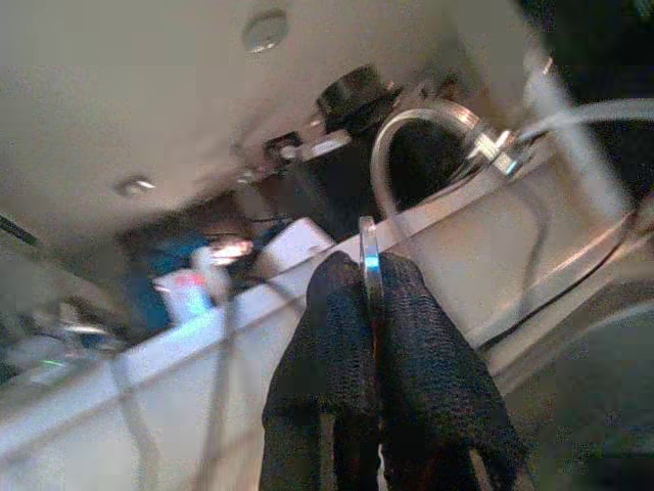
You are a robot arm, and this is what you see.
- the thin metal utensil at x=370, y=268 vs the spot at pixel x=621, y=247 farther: spot at pixel x=621, y=247
